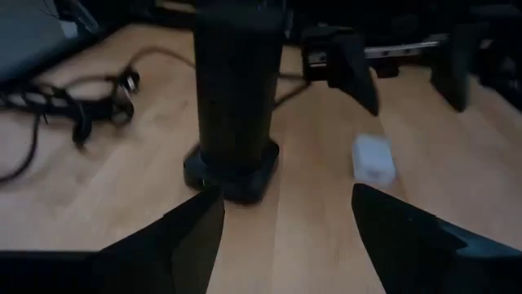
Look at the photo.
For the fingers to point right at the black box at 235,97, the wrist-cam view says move up.
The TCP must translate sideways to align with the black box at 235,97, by 3 cm to the left.
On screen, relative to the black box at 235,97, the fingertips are lower.
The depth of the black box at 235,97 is 18 cm.
